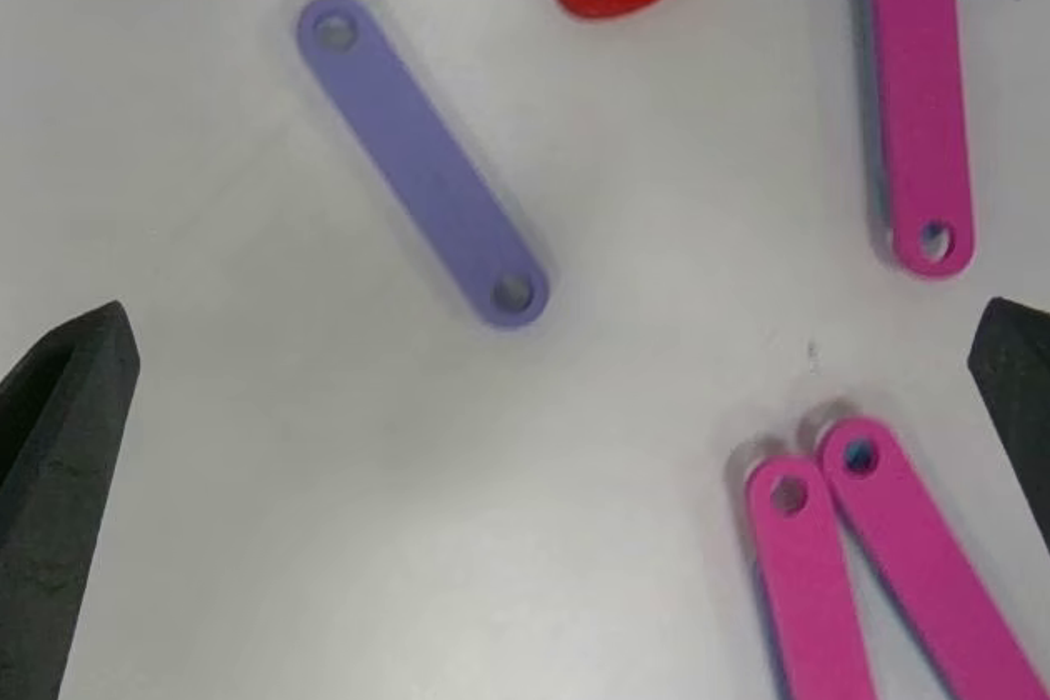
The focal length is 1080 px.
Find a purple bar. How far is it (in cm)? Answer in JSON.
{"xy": [419, 157], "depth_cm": 24.5}
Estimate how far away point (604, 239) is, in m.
0.256
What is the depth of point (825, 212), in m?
0.263
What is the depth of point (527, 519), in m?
0.255
